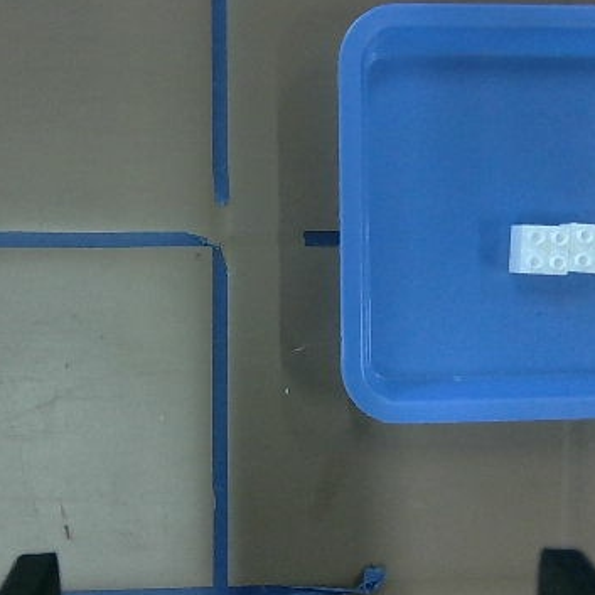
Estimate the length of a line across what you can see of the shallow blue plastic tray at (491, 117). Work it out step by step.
Real size ≈ 26.4 cm
Opposite edges: (557, 7), (557, 417)
Size in pixels = 417 − 7 = 410 px
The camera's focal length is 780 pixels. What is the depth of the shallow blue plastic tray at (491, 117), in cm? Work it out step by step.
Depth = focal length × real size / size in pixels = 780 × 26.4 / 410 = 50.2 cm
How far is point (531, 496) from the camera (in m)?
0.54
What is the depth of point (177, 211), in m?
0.52
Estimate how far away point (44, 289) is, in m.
0.52
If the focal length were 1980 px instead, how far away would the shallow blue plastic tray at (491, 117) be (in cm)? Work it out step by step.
Depth = focal length × real size / size in pixels = 1980 × 26.4 / 410 = 127.5 cm
